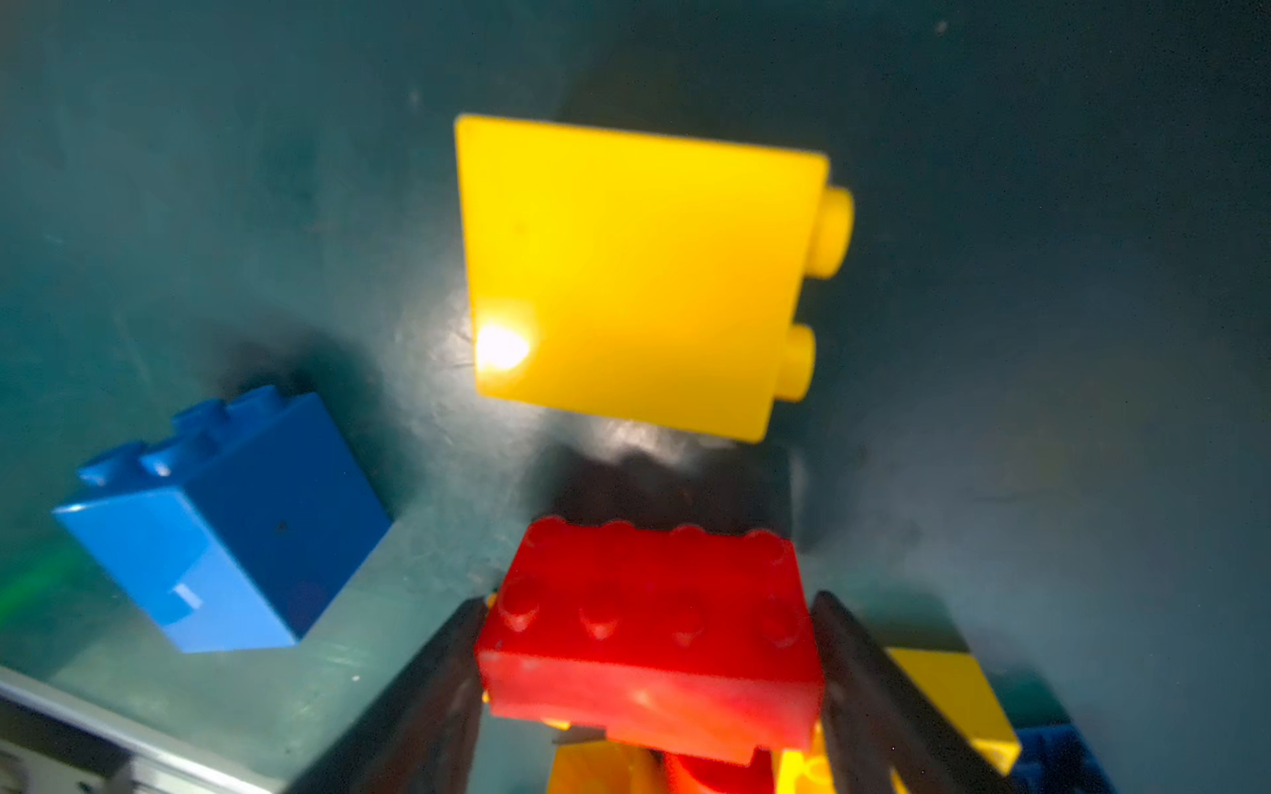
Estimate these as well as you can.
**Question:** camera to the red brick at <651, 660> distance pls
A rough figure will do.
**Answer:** 0.08 m

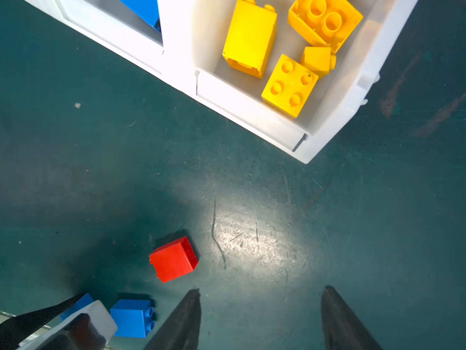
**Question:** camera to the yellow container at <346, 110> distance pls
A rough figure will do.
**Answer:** 0.13 m

